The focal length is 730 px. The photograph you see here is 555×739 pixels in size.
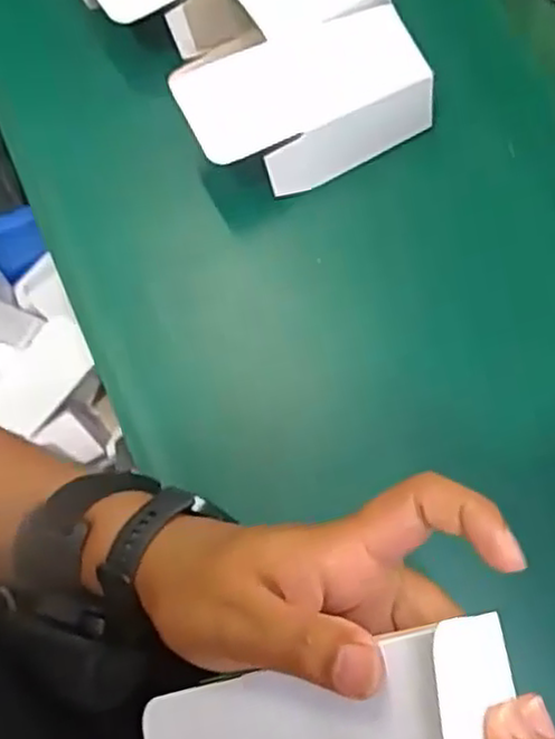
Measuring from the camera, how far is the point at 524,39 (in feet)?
1.819

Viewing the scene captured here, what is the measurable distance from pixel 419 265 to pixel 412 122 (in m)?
0.172

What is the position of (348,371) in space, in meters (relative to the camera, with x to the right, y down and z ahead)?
(0.070, 0.004, 0.684)

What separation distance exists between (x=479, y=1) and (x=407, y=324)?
0.259 meters

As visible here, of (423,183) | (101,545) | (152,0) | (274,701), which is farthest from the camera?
(423,183)

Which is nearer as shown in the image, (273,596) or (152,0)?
(273,596)

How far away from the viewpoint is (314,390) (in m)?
0.696

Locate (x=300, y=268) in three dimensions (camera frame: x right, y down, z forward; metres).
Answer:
(0.024, -0.085, 0.653)

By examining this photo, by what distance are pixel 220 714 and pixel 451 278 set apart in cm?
45.6

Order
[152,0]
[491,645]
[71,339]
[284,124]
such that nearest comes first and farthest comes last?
[491,645] → [284,124] → [152,0] → [71,339]

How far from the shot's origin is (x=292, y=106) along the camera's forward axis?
453 millimetres

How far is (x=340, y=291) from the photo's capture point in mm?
656

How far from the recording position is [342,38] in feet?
1.555

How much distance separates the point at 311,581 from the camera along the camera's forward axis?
25.1 cm

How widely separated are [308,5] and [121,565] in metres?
0.364

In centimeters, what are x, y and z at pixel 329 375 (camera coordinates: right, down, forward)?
(5.2, 0.7, 69.0)

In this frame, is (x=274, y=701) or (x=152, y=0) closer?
(x=274, y=701)

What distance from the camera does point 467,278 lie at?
2.061 feet

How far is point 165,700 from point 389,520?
11.9 centimetres

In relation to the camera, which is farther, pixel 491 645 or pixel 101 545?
pixel 101 545

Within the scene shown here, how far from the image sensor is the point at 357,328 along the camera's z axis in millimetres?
668

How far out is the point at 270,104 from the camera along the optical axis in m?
0.455

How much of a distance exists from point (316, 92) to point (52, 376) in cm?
57.4
